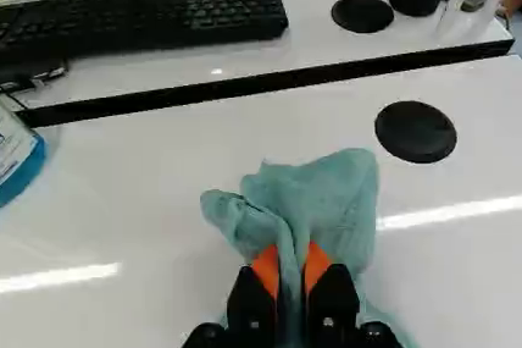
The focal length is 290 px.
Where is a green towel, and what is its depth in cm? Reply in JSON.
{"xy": [290, 206], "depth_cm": 15.3}
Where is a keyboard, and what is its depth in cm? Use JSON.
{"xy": [182, 17], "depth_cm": 37.5}
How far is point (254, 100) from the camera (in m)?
0.353
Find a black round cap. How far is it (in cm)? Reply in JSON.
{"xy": [415, 131], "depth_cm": 32.7}
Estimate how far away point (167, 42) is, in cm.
37.8
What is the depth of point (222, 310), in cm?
24.1
